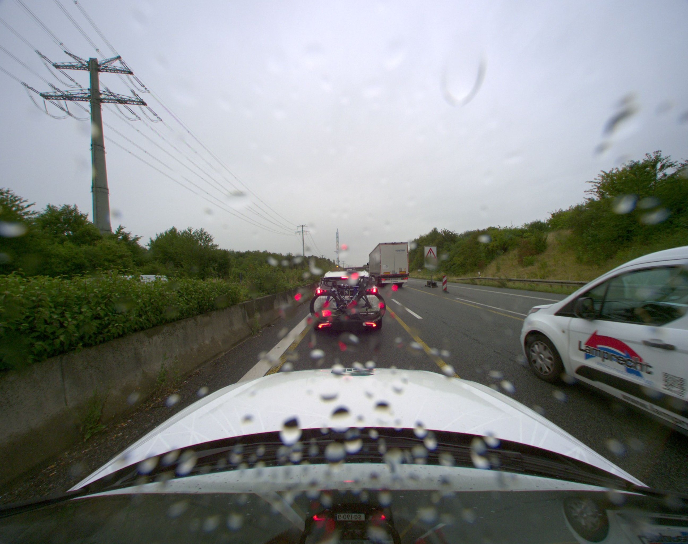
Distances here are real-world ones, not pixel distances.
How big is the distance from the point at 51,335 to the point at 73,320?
0.19m

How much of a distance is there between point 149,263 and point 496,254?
46.8m

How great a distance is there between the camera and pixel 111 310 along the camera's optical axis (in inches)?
114

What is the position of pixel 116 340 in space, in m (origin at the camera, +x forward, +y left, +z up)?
(2.94, 2.66, -0.79)

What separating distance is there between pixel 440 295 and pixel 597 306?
13.5 meters

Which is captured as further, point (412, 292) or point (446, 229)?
point (446, 229)

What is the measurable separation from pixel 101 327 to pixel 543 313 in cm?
538

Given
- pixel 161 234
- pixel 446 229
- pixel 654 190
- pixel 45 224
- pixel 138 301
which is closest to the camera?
pixel 138 301

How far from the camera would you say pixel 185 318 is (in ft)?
13.9

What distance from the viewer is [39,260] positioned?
67.9ft

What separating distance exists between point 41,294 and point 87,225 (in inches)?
1625

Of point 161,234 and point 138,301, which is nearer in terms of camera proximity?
point 138,301

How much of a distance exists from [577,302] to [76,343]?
5.33 m

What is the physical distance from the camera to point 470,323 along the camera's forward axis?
7267 millimetres

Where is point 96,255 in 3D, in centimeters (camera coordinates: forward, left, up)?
(2425, 2377, 141)

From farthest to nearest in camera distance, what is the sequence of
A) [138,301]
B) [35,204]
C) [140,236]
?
[140,236], [35,204], [138,301]

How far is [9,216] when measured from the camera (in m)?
18.2

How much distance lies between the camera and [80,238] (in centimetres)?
3032

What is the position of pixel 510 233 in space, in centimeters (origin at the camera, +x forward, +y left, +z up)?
(3623, -2281, 508)

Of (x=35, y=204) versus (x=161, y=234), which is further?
(x=161, y=234)

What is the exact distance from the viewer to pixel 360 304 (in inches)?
238

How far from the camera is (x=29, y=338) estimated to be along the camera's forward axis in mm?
2153

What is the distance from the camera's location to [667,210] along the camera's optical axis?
17795 millimetres
